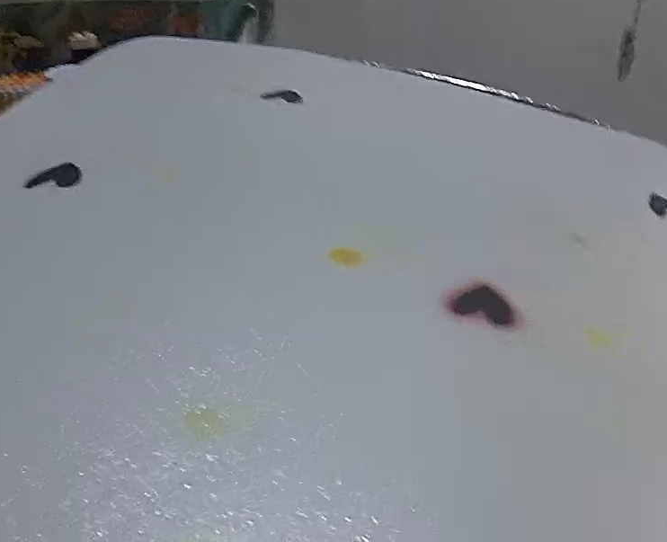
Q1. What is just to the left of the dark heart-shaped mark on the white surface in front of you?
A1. A yellow spot

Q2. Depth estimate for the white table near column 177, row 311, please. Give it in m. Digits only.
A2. 0.252

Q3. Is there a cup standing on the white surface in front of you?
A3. No, there is no cup standing on it.

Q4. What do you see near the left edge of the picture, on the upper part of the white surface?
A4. It is a dark, comma-shaped mark.

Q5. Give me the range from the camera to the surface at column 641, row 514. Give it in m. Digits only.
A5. 0.199

